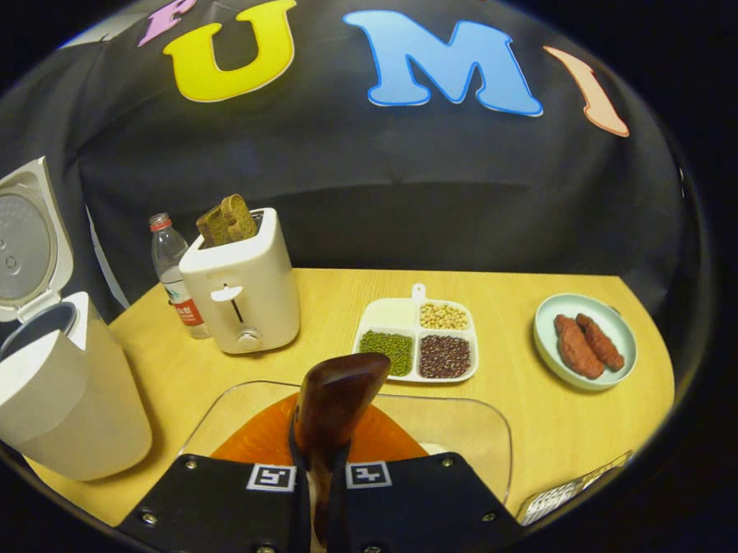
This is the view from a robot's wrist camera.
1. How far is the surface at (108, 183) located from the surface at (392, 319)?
721 millimeters
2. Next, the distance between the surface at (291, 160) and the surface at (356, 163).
121 millimeters
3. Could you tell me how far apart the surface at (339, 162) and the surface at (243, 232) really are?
240 millimeters
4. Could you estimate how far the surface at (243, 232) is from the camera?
298 millimeters
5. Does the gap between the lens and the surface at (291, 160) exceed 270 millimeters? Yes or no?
yes
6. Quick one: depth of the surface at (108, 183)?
344 millimeters
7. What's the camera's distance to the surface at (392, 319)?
387 millimeters
